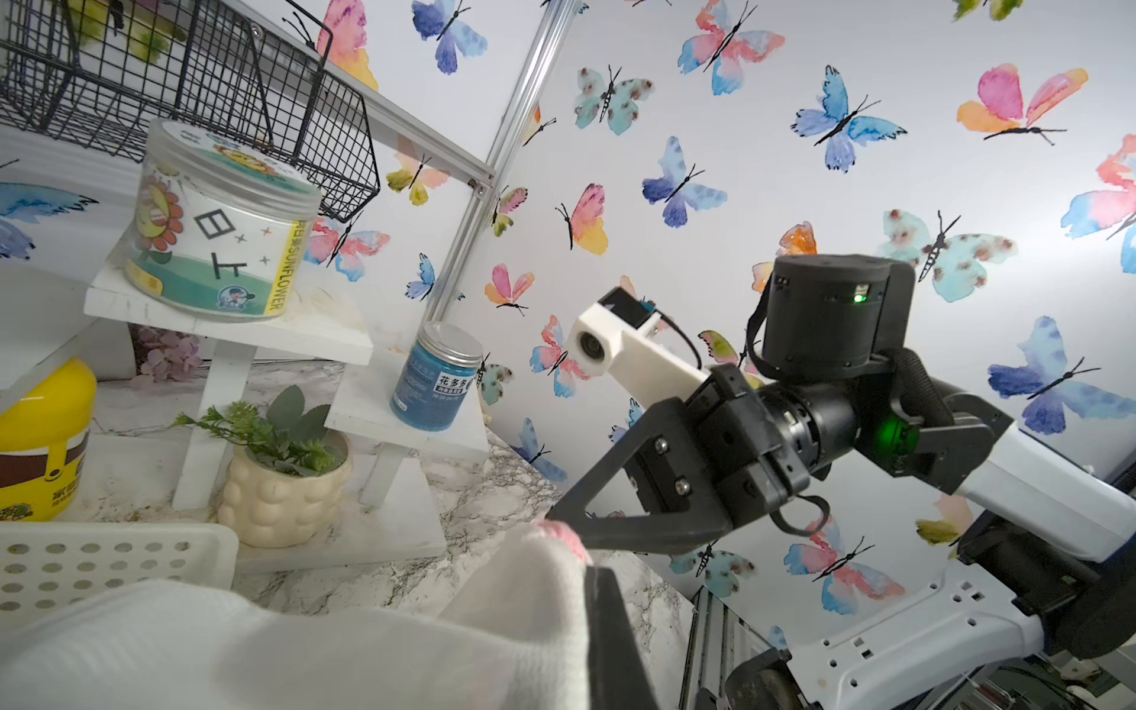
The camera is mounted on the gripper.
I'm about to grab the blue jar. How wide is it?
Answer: 6.1 centimetres
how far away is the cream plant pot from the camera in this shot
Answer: 34.8 centimetres
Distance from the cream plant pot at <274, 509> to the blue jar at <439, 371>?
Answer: 18.0 centimetres
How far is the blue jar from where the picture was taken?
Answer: 36.4 centimetres
